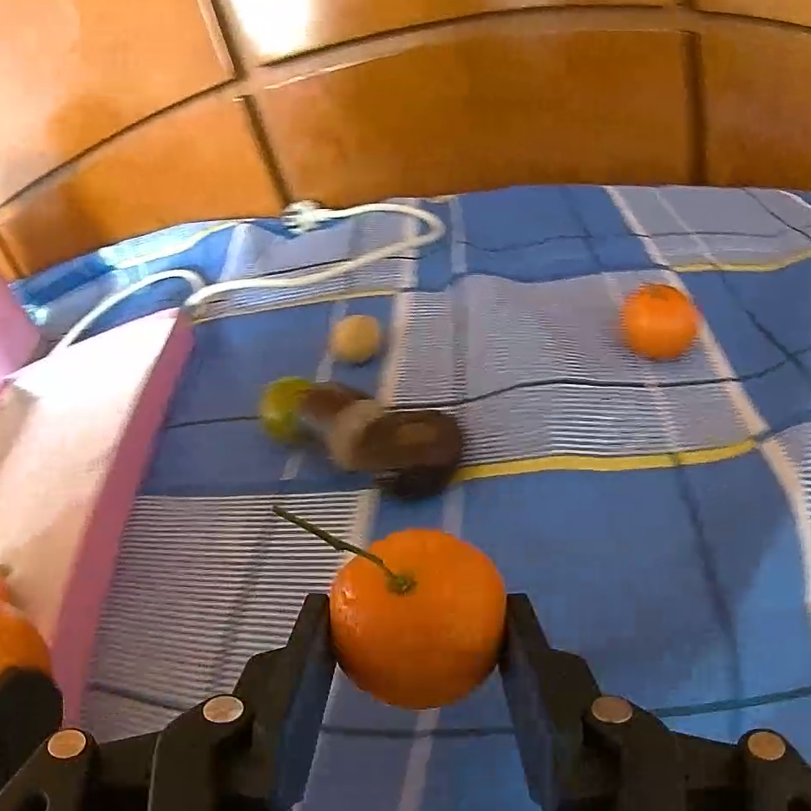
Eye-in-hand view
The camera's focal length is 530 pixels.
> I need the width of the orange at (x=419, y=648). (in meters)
~0.036 m.
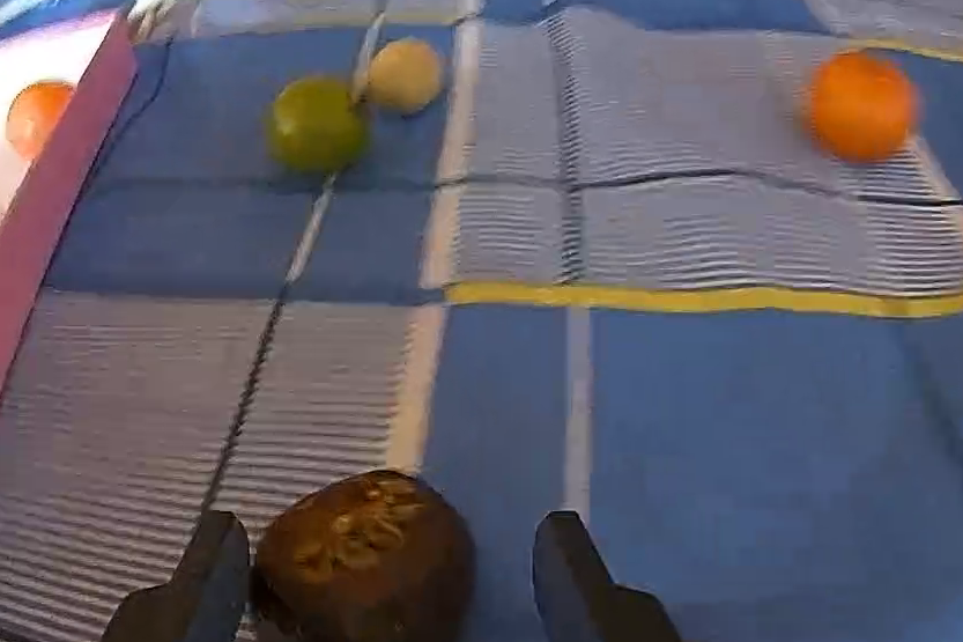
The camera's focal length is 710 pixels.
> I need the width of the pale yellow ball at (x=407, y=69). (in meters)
~0.027 m.
